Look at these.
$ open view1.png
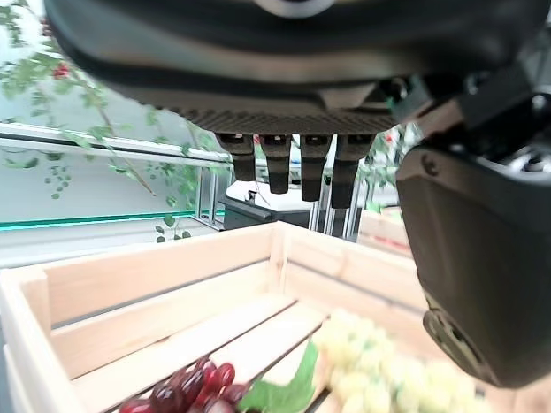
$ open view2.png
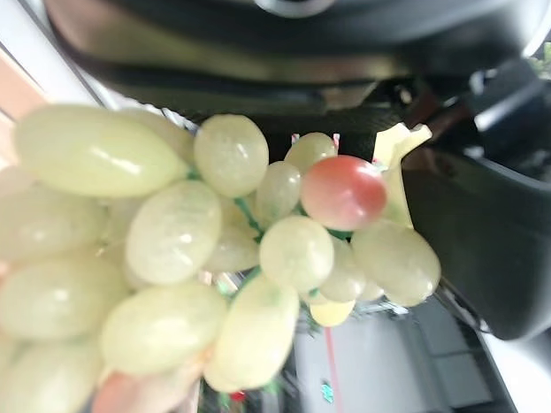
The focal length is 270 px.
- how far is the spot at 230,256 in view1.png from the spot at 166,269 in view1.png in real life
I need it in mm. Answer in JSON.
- {"estimate_mm": 94}
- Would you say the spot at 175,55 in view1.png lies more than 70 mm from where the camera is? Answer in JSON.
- {"estimate": false}
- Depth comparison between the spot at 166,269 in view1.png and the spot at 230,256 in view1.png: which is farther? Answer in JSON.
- {"estimate": "spot at 230,256 in view1.png"}
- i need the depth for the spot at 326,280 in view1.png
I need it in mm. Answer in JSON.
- {"estimate_mm": 405}
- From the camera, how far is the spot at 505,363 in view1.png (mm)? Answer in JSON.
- {"estimate_mm": 75}
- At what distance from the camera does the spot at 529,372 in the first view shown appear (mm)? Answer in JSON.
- {"estimate_mm": 72}
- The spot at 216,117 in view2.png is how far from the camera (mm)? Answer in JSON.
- {"estimate_mm": 67}
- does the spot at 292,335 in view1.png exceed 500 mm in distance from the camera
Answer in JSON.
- {"estimate": false}
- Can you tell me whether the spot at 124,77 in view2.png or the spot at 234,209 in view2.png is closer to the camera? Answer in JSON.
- {"estimate": "spot at 124,77 in view2.png"}
